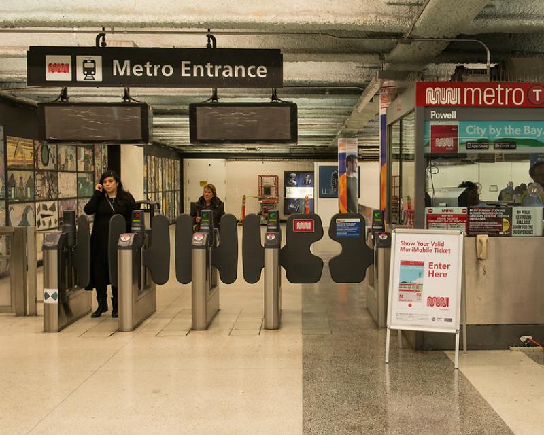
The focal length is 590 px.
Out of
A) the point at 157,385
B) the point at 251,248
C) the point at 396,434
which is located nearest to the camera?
the point at 396,434

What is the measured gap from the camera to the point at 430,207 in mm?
4805

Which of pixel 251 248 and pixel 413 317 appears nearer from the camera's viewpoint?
pixel 413 317

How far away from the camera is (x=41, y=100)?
9.55 meters

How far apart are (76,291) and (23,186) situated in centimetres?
396

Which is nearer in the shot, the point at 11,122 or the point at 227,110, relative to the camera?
the point at 227,110

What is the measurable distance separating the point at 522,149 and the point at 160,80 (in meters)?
3.00

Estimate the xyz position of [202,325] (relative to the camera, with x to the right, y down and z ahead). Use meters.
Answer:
(-0.64, 1.00, 5.40)

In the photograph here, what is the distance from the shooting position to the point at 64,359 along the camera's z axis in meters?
4.50

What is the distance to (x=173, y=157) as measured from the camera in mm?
20359

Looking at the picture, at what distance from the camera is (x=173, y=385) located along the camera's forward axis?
3.89 metres

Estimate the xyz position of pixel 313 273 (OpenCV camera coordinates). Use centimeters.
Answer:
(42, 57, 593)

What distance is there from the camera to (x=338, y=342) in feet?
16.3

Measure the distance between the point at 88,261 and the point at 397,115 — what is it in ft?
11.0

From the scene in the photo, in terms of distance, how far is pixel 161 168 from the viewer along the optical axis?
59.6 feet

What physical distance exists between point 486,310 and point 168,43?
159 inches

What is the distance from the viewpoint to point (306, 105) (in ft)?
34.1

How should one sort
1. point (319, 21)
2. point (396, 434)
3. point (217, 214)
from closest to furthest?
1. point (396, 434)
2. point (319, 21)
3. point (217, 214)

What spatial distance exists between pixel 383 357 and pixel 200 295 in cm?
179

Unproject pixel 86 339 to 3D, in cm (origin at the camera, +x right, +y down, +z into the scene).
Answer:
(-162, 107, 511)

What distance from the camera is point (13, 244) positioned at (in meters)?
6.25

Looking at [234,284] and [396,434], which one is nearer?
[396,434]

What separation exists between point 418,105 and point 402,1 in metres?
0.81
